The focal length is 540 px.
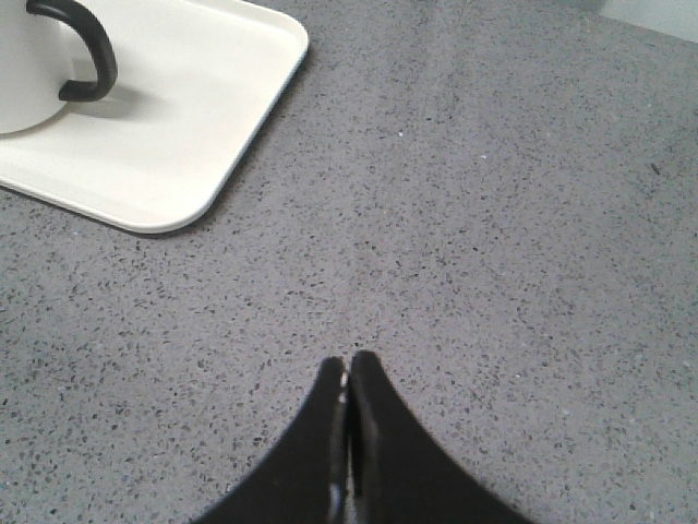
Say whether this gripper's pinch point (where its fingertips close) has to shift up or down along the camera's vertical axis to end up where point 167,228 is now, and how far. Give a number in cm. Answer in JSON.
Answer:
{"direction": "up", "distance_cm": 4.3}

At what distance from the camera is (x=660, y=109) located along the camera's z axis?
0.417 meters

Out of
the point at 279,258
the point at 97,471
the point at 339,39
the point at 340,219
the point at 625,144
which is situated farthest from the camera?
the point at 339,39

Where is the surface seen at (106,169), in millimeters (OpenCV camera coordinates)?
(-141, -47, 319)

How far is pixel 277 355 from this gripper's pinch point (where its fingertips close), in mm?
155

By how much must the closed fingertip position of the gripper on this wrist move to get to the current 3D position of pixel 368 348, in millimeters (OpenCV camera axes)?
(8, 19, 157)

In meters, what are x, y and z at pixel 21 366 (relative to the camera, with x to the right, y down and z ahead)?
(-0.149, 0.054, 0.249)

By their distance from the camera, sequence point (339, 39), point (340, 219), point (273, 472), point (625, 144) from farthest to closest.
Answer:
point (339, 39) → point (625, 144) → point (340, 219) → point (273, 472)

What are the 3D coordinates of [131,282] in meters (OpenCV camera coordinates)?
(-0.111, 0.017, 0.280)

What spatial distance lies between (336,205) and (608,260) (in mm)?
167

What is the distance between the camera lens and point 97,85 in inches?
12.58

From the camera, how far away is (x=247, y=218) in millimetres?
312

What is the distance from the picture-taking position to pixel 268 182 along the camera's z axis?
32.9 cm

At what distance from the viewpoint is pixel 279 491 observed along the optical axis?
6.7 cm

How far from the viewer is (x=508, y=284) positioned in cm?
30.6

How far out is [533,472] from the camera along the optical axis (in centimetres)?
24.8

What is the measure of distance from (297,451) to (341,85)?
34.6cm

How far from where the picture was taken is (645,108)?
41.6 centimetres

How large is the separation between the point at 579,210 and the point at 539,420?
0.148m

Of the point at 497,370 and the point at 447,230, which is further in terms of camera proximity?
the point at 447,230

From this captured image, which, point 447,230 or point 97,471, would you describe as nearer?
point 97,471

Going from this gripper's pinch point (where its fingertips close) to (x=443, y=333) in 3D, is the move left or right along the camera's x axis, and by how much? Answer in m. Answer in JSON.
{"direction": "right", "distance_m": 0.048}

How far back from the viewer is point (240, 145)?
32.7cm

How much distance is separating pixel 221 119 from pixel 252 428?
0.666 feet

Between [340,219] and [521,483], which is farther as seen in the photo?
[340,219]

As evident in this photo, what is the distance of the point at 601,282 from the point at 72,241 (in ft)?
0.975

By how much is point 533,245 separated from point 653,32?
295mm
